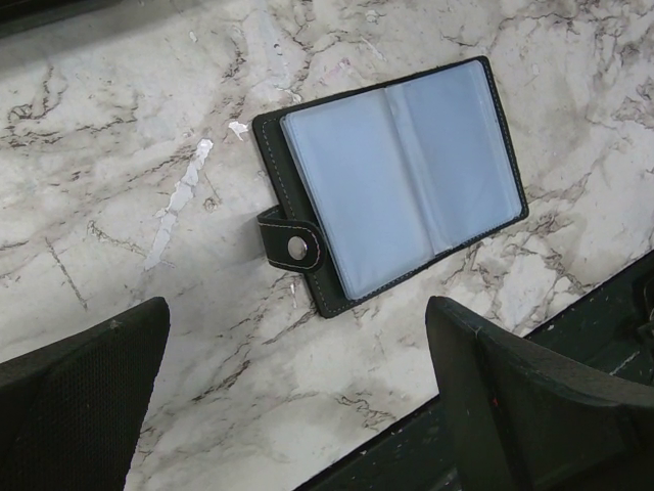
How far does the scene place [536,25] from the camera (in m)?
0.300

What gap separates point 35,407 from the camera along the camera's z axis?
76mm

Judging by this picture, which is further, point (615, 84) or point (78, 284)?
point (615, 84)

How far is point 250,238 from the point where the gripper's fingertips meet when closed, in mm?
69

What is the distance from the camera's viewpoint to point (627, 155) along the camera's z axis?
0.347 m

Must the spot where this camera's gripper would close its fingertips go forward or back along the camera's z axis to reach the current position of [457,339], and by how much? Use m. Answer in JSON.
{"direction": "back", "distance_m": 0.029}

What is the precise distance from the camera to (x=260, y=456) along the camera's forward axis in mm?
211

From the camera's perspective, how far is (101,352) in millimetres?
100

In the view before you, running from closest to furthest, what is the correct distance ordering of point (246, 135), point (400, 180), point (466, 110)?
1. point (246, 135)
2. point (400, 180)
3. point (466, 110)

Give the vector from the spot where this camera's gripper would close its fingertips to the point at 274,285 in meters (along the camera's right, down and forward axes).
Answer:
(-0.016, -0.001, 0.065)

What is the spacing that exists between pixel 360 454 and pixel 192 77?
0.207 meters

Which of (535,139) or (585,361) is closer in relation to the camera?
(535,139)

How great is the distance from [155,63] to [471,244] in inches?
7.81

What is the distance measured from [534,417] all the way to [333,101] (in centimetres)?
17.8

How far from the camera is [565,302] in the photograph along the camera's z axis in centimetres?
31.4

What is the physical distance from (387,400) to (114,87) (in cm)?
20.4

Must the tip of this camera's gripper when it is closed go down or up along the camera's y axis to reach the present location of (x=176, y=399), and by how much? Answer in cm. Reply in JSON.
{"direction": "down", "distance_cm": 4.8}

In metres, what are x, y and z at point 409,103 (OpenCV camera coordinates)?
(0.045, -0.077, 0.242)

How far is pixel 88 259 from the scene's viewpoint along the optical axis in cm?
17.8

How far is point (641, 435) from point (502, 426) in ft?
0.136

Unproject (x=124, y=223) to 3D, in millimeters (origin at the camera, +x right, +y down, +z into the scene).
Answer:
(-85, -9, 184)

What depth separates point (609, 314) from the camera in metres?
0.337

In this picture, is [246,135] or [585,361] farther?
[585,361]

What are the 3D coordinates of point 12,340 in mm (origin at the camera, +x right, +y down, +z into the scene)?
(-121, 36, 166)

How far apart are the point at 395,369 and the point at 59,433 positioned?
0.621 feet

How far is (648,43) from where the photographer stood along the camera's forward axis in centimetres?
36.0

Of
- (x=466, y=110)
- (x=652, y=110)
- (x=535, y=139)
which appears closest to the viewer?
(x=466, y=110)
